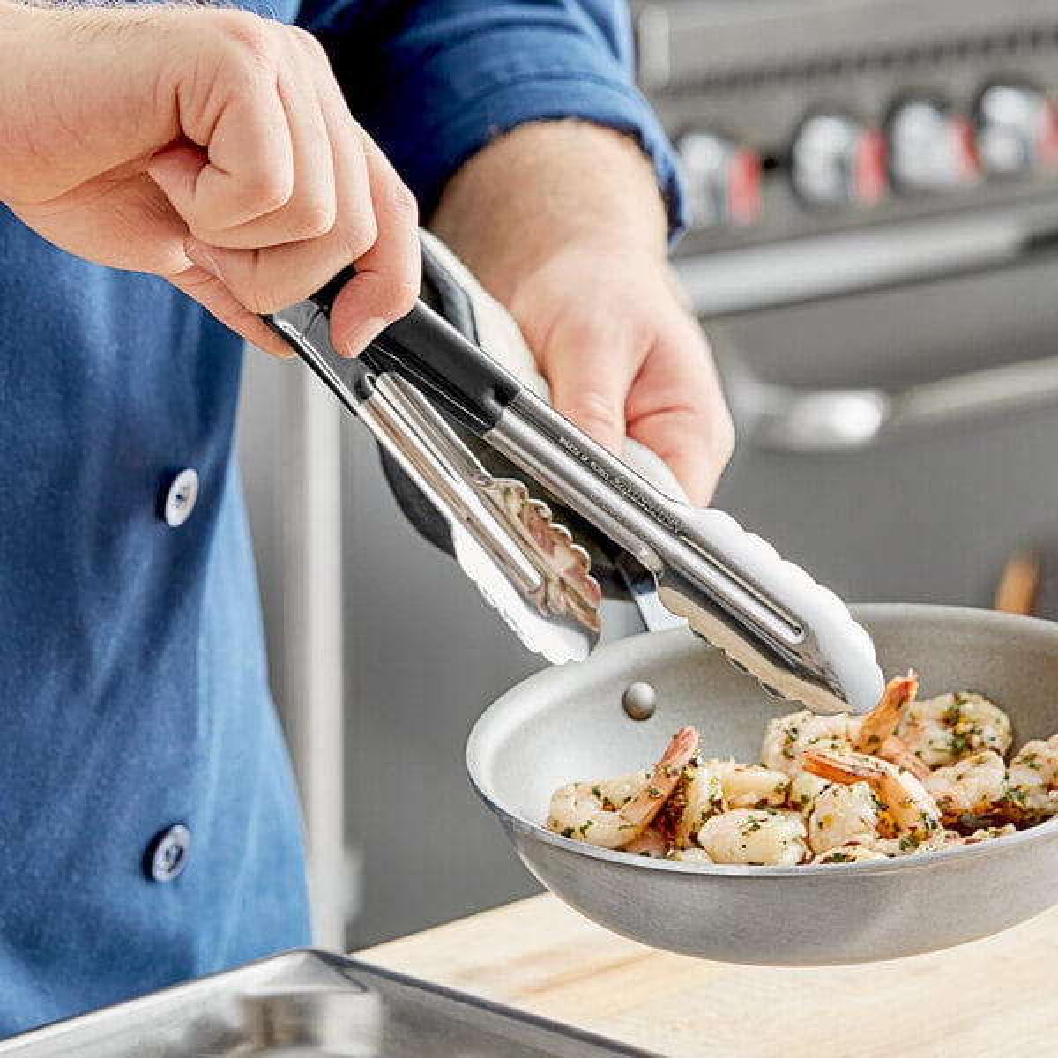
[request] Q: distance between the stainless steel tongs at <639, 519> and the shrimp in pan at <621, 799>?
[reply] 10.9 cm or so.
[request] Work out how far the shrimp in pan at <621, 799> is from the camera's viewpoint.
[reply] That's 102.4 cm.
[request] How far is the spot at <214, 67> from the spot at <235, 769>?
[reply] Close to 42.7 cm.
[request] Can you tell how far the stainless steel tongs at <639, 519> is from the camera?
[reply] Its depth is about 95.9 cm.
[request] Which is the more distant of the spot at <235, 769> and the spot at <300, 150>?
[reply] The spot at <235, 769>, by depth.
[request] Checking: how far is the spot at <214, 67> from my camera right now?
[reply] Its depth is about 87.4 cm.
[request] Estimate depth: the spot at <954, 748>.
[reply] Depth: 106.8 cm.
